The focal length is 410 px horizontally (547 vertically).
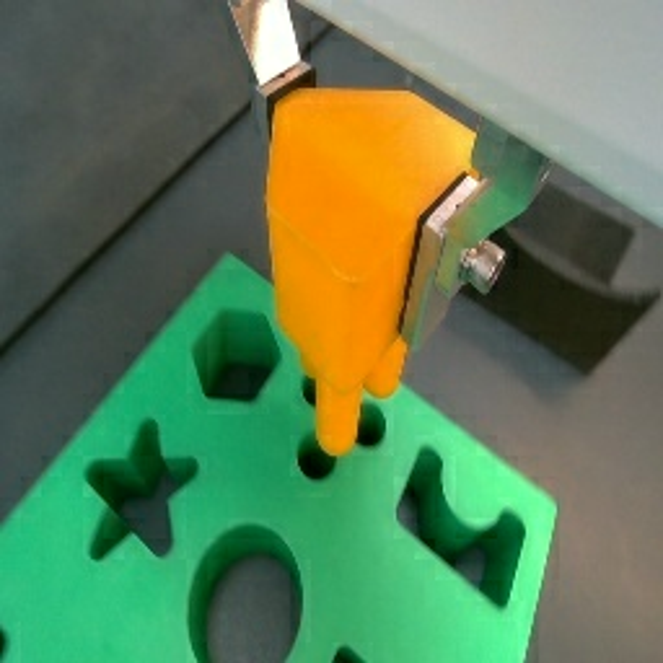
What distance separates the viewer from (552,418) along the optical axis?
0.29m

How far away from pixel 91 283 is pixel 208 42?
0.21 m

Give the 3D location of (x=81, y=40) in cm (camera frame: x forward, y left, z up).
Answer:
(30.9, 18.6, 17.0)

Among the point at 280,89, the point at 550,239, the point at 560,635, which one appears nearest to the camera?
the point at 280,89

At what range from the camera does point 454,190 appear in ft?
0.39

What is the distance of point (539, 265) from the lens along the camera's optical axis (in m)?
0.28

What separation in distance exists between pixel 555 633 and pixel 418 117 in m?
0.23

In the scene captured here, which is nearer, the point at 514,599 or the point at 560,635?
the point at 514,599

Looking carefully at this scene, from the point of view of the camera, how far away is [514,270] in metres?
0.30

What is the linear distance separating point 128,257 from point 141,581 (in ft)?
0.69

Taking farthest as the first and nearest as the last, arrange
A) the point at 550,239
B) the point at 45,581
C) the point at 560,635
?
the point at 550,239 → the point at 560,635 → the point at 45,581

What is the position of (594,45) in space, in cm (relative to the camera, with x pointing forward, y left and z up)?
(5.6, -3.8, 3.0)

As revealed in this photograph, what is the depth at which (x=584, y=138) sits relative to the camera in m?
0.06

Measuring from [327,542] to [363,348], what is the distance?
10.5cm

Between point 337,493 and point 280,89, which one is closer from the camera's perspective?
point 280,89

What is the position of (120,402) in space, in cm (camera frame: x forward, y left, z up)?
(22.0, 11.1, -2.8)

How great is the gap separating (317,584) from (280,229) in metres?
0.13

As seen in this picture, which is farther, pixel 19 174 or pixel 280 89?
pixel 19 174

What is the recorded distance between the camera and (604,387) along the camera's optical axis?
0.31m

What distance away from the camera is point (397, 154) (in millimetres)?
124

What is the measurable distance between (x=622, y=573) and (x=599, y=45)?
283 millimetres

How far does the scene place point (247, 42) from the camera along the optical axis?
4.89 inches

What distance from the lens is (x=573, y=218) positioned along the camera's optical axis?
13.67 inches
